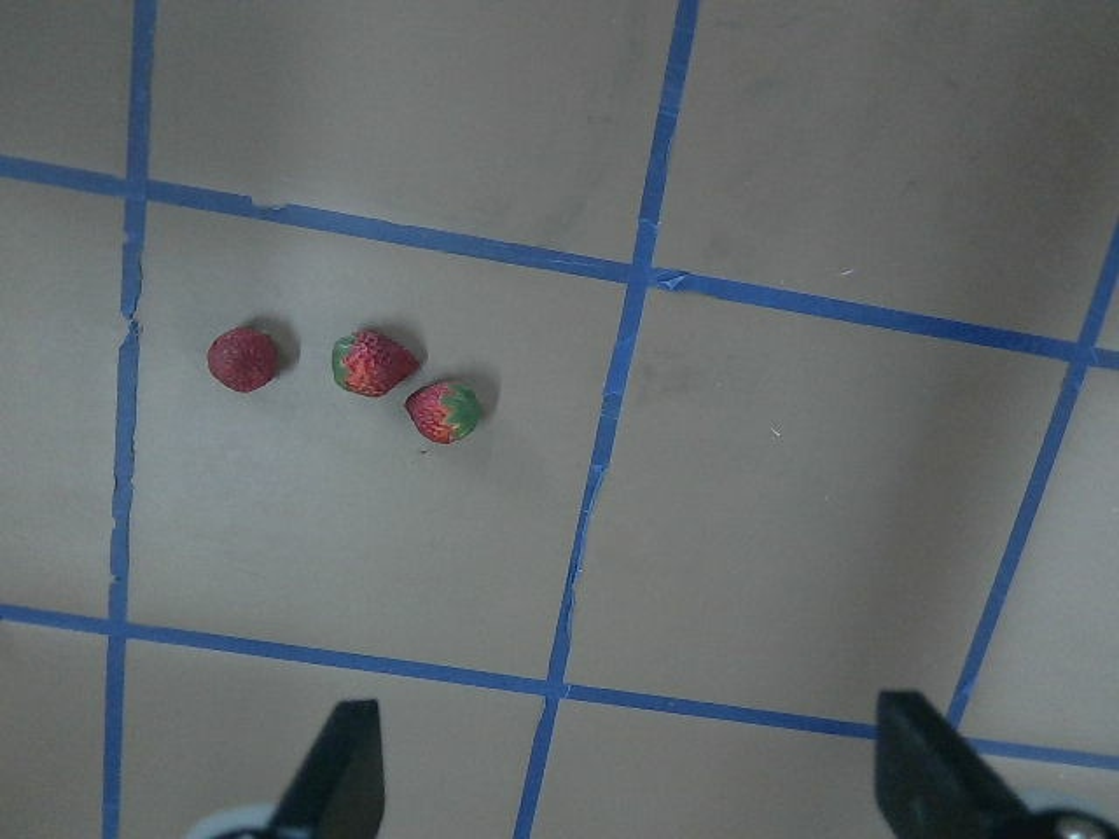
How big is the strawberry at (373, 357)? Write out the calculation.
Physical size ≈ 3.2 cm
Edge pixels: (340, 383), (394, 342)
Size in pixels = √((394 − 340)² + (383 − 342)²) = 68 px
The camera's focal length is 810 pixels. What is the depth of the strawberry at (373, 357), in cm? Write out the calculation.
Distance from the camera = focal length × physical size ÷ size in pixels = 810 × 3.2 ÷ 68 = 38.1 cm
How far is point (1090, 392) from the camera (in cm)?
42.5
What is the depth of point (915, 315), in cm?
40.9
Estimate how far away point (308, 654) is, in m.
0.45
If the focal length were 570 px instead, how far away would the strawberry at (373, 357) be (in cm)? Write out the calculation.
Distance from the camera = focal length × physical size ÷ size in pixels = 570 × 3.2 ÷ 68 = 26.8 cm
